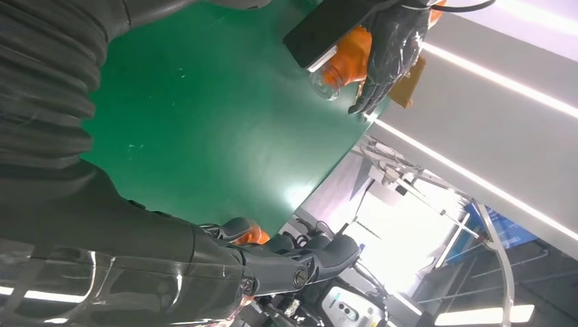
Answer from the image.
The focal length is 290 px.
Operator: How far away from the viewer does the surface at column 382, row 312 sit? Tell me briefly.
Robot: Depth: 1.633 m.
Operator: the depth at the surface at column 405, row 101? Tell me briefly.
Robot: The camera is 0.583 m from the surface at column 405, row 101.
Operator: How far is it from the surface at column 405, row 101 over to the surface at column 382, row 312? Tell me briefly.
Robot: The distance is about 1.443 m.
